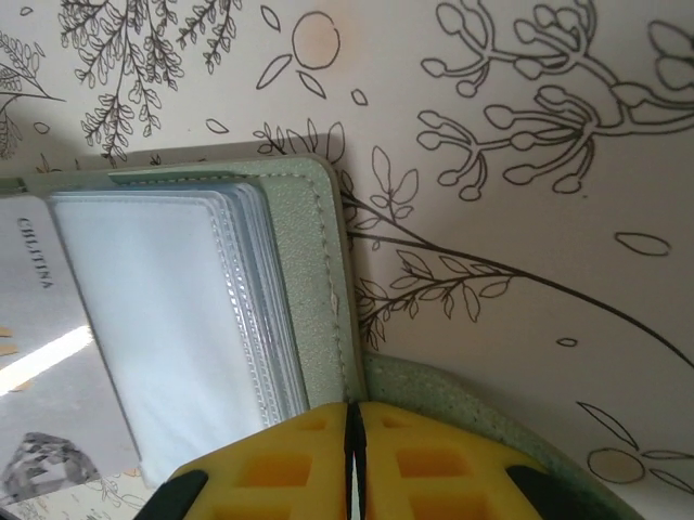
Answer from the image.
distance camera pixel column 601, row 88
5.5 cm.
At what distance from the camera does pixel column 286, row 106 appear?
7.6 cm.
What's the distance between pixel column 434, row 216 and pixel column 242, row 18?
4.8 cm.
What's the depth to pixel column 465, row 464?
6.6 cm.
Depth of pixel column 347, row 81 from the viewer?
7.0 cm.
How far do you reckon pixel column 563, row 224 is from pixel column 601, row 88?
1.9 cm.
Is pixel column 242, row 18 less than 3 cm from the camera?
No.
